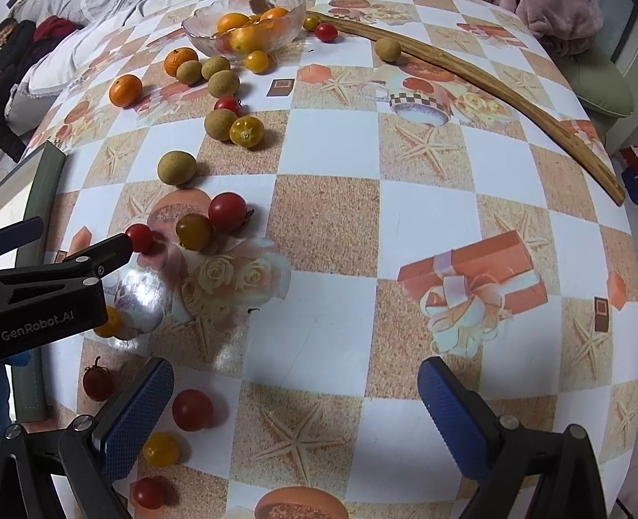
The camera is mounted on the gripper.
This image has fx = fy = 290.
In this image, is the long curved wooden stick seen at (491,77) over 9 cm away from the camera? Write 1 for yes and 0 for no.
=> 1
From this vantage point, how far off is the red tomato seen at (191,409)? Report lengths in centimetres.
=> 12.5 cm
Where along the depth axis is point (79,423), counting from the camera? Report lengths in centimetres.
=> 5.3 cm
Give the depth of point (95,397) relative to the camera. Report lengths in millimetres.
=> 128 mm
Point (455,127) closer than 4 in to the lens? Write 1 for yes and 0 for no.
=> 0
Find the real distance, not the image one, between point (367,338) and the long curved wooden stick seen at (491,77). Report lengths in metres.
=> 0.255 m
